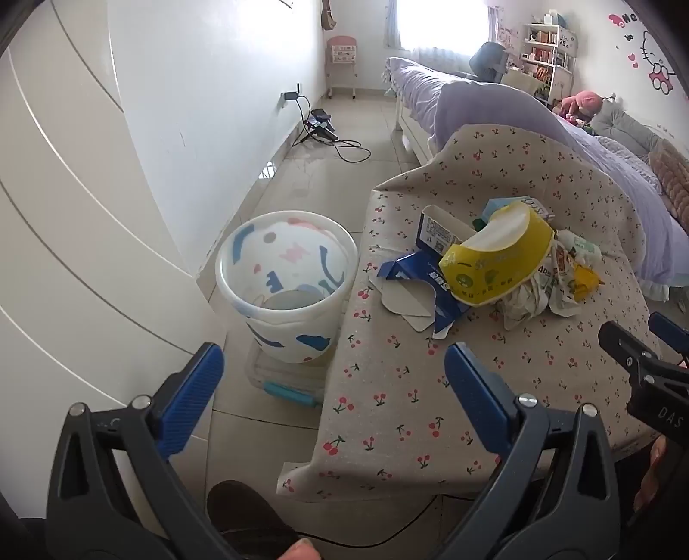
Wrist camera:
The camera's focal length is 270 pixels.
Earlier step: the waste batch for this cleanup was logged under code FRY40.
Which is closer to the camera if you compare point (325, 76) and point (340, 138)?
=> Point (340, 138)
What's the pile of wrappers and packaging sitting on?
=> the cloth-covered table
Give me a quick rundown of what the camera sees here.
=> It's a bedroom with a table in front, covered in a cherry-print cloth and holding a pile of empty packaging and crumpled wrappers. A patterned bin stands on the floor to the left of it. Behind are a bed, a bookshelf and a bright window.
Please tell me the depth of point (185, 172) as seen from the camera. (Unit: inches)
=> 20.4 inches
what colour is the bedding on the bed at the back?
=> The bedding is light purple.
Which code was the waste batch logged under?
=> The waste batch was logged under FRY40.
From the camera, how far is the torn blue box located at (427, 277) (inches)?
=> 10.4 inches
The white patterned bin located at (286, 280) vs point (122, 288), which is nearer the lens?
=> Point (122, 288)
